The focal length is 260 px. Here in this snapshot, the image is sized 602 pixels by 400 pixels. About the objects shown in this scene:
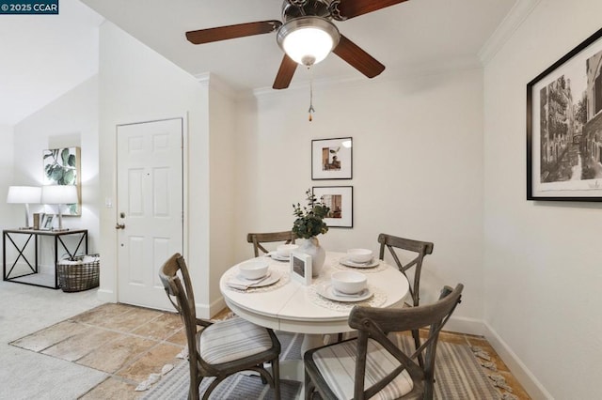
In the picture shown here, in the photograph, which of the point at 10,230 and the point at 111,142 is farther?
the point at 10,230

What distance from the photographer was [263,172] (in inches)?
117

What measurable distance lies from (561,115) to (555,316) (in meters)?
1.09

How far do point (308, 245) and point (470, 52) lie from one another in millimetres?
2152

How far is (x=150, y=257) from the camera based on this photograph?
2.86 metres

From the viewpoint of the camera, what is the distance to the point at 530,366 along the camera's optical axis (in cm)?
164

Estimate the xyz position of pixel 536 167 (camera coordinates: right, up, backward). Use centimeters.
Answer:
(141, 19, -155)

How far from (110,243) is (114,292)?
22.4 inches

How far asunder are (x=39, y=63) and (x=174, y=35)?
111 inches

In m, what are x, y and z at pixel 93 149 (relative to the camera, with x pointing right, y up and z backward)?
(-2.98, 0.72, -3.73)

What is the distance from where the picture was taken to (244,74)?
2580mm

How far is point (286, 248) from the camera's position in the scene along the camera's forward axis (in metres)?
2.08

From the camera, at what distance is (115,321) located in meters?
2.57

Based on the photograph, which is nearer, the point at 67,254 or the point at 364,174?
the point at 364,174

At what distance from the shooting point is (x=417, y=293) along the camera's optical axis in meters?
1.93

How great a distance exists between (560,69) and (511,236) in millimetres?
1087

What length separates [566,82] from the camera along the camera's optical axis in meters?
1.31

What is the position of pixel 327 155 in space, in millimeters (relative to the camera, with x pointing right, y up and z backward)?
(281, 468, -2711)

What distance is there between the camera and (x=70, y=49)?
3.24 m

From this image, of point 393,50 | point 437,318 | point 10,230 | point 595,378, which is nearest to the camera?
point 437,318

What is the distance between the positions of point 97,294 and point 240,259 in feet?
6.23

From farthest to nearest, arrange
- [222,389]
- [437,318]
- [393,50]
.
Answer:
1. [393,50]
2. [222,389]
3. [437,318]

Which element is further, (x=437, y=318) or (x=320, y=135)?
(x=320, y=135)
